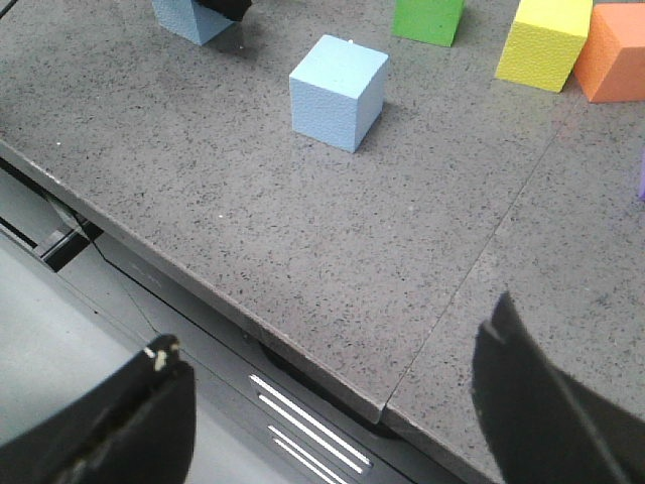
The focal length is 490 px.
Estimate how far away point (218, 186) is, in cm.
39.9
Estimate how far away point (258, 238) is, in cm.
37.1
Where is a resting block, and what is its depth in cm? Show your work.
Position in the image: (337, 85)
Edge pixels: (319, 140), (351, 43)
Span in pixels = √((351 − 319)² + (140 − 43)²) = 102 px
Real span ≈ 8.1 cm
Depth = focal length × real span ÷ span in pixels = 490 × 8.1 ÷ 102 = 38.9 cm
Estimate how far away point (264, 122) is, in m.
0.44
